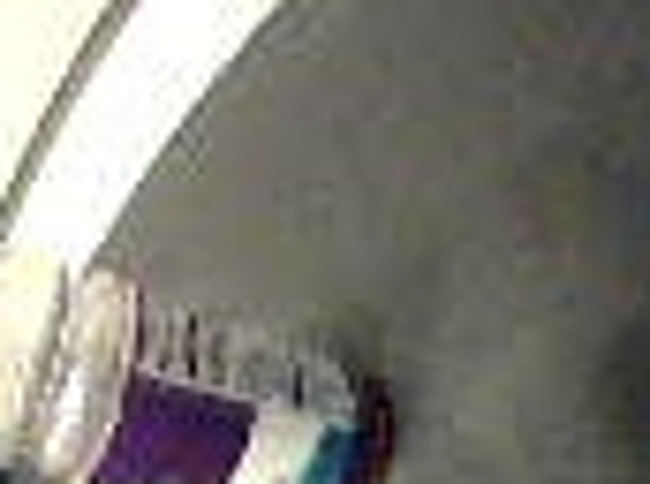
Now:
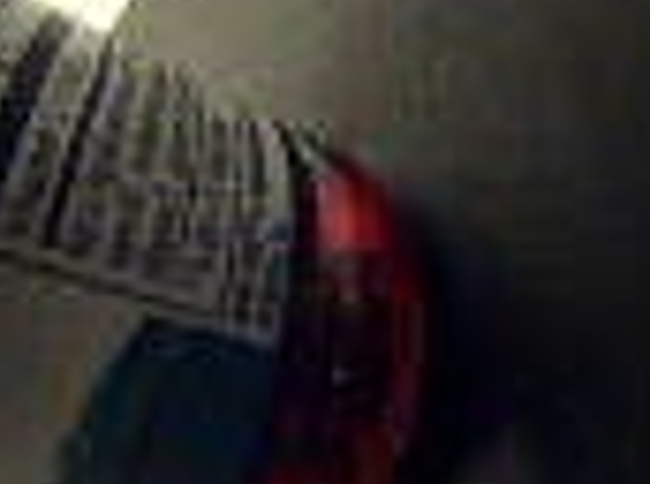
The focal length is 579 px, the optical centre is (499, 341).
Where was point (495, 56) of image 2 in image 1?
[389, 326]
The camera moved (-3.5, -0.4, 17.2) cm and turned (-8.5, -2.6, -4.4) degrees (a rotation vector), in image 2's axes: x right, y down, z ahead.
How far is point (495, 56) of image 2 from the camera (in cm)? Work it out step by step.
In image 1: (389, 326)
Lens distortion: too large to triangulate
Depth ≈ 8.7 cm
